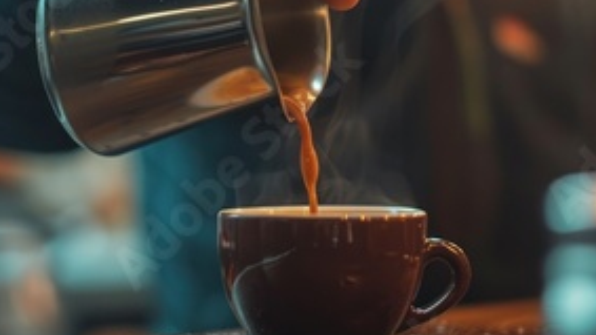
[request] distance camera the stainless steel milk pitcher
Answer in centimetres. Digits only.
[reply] 78.7
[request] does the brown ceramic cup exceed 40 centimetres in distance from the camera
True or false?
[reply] true
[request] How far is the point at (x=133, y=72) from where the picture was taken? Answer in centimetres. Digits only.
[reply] 79.4
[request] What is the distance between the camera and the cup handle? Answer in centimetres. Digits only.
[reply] 82.8
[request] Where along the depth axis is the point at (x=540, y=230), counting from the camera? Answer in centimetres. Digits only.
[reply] 123.7
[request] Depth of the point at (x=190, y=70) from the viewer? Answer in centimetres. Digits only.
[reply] 78.9
